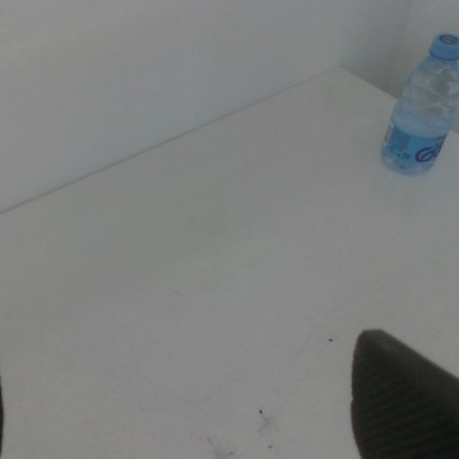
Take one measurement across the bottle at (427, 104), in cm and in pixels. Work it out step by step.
Actual size: about 6.1 cm
Edges: (402, 92), (453, 116)
Apparent size = sqrt((453 - 402)^2 + (116 - 92)^2) = 56 px
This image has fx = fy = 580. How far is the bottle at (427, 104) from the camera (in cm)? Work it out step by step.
Depth = focal length * actual size / apparent size = 580 * 6.1 / 56 = 63.2 cm
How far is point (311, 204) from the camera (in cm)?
66.3
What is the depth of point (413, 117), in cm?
65.0
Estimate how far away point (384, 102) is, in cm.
79.5
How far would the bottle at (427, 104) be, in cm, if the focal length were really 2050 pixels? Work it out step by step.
Depth = focal length * actual size / apparent size = 2050 * 6.1 / 56 = 223.3 cm
